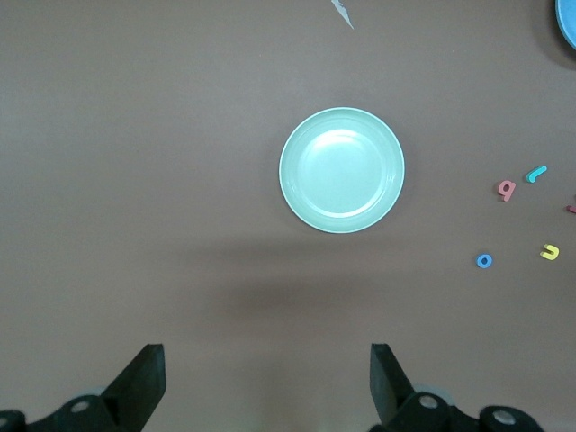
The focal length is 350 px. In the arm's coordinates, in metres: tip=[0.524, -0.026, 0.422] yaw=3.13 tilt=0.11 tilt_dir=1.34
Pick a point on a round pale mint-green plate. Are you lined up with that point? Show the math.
Round pale mint-green plate: pixel (343, 157)
Going straight down, the gripper lands at: (290, 207)
Gap right in the image ≈ 0.087 m
Gap up in the image ≈ 0.081 m
Image right, in the arm's axes = (cos(yaw), sin(yaw)) = (cos(3.13), sin(3.13)) = (-1.000, 0.012)
Image up, in the arm's axes = (-sin(yaw), cos(yaw)) = (-0.012, -1.000)
Move = gap right · image right + gap up · image up = 0.087 · (-1.000, 0.012) + 0.081 · (-0.012, -1.000) = (-0.088, -0.080) m
Goal = tip + move = (0.524, -0.026) + (-0.088, -0.080) = (0.436, -0.106) m
Length of the move = √((-0.088)² + (-0.080)²) = 0.119 m
Lined up (within 0.02 m)? 0.119 ≥ 0.02, so no
